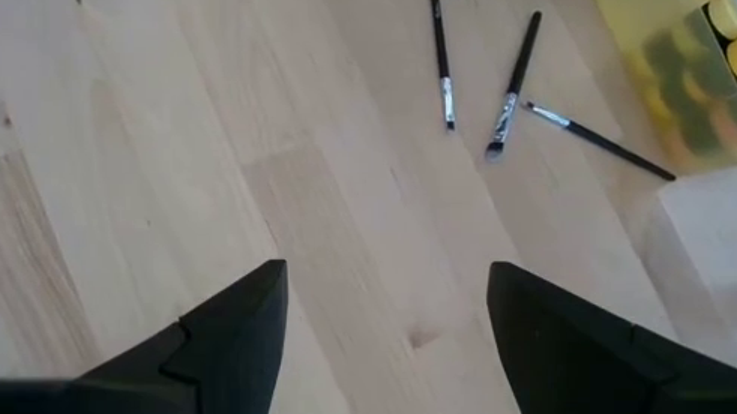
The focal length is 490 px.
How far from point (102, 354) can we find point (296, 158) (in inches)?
5.35

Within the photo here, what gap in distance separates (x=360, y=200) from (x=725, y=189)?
31.9 cm

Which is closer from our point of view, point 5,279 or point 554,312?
point 554,312

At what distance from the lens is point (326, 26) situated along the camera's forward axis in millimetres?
302

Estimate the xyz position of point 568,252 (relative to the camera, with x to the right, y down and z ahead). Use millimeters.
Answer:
(131, 30, 329)

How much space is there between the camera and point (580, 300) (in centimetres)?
8.6

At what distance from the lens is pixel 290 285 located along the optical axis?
0.254 m

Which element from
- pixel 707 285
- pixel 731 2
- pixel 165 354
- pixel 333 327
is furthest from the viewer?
pixel 707 285

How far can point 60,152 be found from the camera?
228 mm

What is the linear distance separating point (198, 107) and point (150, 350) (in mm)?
216

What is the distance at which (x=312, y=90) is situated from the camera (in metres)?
0.287

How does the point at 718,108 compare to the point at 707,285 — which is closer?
the point at 718,108

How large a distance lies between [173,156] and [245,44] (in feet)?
0.264

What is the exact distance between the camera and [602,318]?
79mm

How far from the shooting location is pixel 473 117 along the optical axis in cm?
32.7

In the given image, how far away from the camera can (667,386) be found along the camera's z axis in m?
0.059

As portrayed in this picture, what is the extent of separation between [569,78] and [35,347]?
374 millimetres

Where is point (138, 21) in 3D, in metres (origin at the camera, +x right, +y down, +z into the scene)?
(-0.125, -0.101, 0.258)

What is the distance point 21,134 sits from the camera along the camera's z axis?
0.223 metres

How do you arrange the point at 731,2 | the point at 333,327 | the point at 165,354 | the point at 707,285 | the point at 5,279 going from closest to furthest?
the point at 165,354 → the point at 5,279 → the point at 333,327 → the point at 731,2 → the point at 707,285

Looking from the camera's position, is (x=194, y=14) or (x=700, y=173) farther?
(x=700, y=173)

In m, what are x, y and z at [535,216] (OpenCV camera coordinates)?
(0.109, 0.006, 0.326)

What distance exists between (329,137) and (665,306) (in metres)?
0.263
